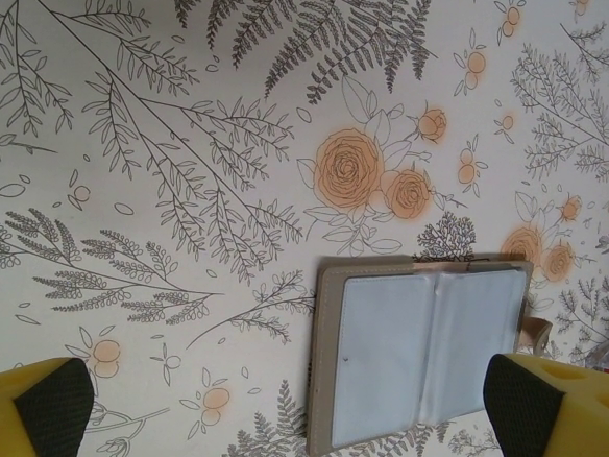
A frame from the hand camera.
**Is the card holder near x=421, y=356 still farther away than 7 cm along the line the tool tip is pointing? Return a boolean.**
True

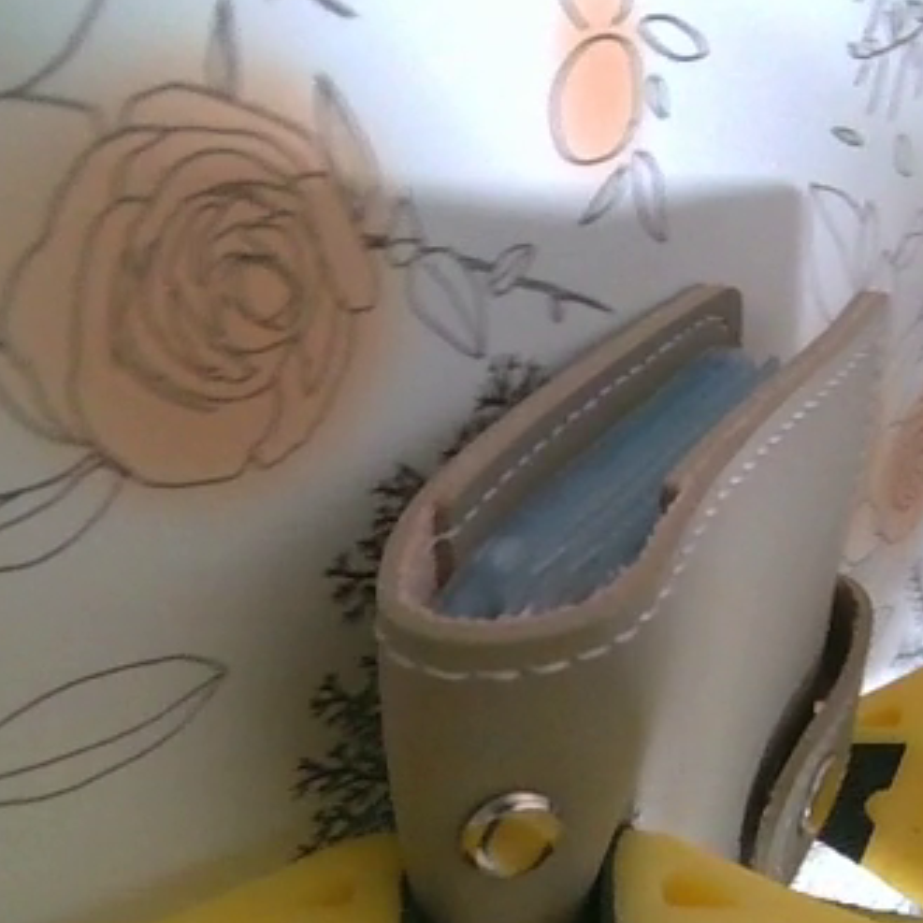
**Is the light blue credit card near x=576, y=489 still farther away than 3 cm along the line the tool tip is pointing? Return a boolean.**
False

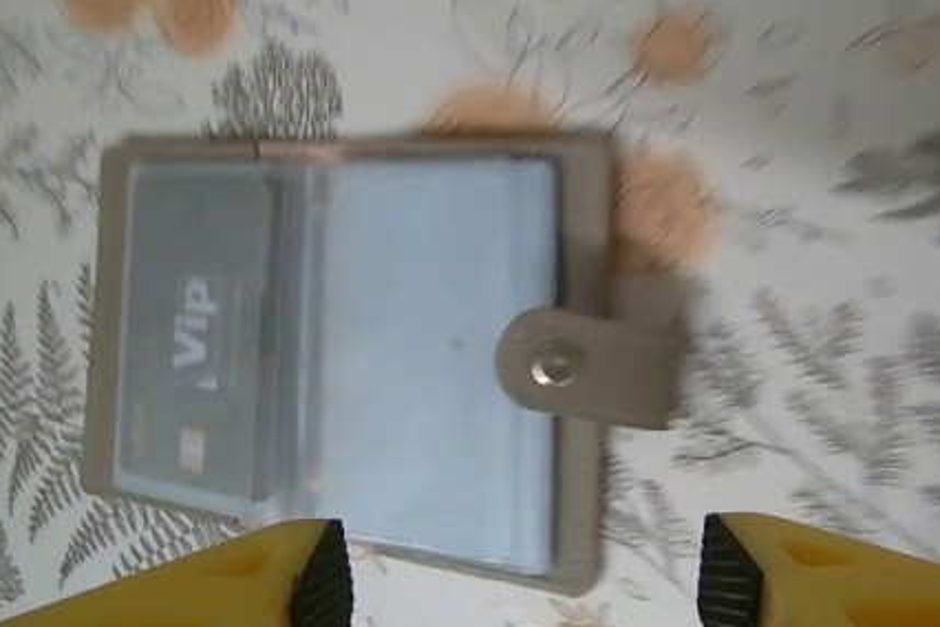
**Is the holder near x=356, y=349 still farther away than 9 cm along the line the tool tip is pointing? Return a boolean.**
True

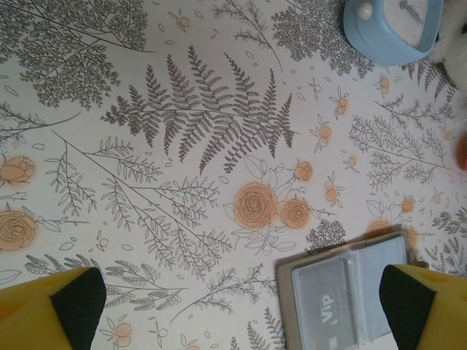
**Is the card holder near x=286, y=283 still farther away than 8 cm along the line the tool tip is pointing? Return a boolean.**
True

